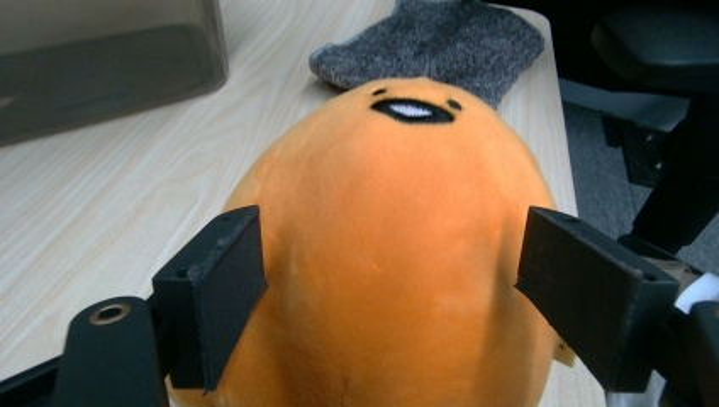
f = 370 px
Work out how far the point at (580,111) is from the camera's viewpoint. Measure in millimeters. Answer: 1312 millimeters, roughly.
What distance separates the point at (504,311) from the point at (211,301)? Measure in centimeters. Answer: About 6.2 centimeters.
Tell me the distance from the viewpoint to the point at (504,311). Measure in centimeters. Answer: It's about 8.2 centimeters away.
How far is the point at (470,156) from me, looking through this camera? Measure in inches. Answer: I'd estimate 4.2 inches.
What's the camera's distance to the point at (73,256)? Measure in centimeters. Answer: The depth is 19.4 centimeters.
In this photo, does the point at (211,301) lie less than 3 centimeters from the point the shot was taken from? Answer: No.
